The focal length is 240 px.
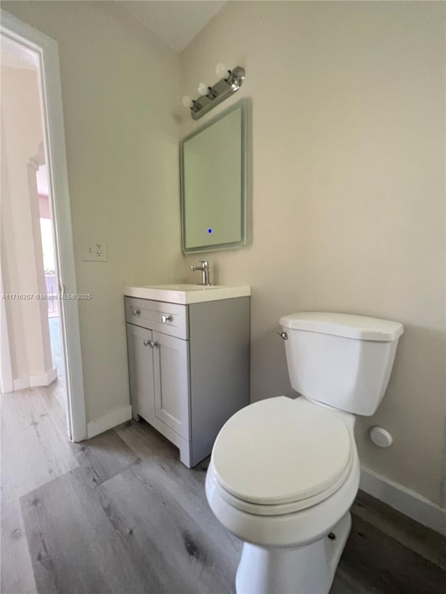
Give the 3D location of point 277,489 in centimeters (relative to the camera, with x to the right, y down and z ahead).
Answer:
(12, 42, 54)

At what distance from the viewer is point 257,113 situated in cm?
123

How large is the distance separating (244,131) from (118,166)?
0.72m

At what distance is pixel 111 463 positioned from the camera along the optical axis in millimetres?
1173

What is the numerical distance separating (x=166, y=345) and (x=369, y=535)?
1.05 metres

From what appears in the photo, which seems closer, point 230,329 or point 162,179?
point 230,329

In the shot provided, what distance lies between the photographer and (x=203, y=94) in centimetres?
135

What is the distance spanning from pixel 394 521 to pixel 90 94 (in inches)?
91.4

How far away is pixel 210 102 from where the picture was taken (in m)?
1.40

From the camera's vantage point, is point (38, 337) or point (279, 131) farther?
point (38, 337)

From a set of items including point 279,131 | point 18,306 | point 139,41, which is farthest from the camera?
point 18,306

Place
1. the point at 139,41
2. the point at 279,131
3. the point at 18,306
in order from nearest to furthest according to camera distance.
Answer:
the point at 279,131 < the point at 139,41 < the point at 18,306

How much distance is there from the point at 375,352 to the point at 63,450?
153 cm

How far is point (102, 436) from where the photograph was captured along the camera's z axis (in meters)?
1.36

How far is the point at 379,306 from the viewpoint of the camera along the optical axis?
93 centimetres

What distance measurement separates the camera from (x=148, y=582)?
2.38ft

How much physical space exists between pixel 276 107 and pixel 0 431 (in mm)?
2306

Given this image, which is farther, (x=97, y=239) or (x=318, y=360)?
(x=97, y=239)

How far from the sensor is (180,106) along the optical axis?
161 cm

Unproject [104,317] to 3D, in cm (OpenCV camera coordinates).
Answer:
(-67, 12, 137)

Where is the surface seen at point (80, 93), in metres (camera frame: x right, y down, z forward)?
(-0.71, -1.02, 1.21)

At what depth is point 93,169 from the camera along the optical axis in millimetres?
1277

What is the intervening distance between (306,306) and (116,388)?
3.86 feet
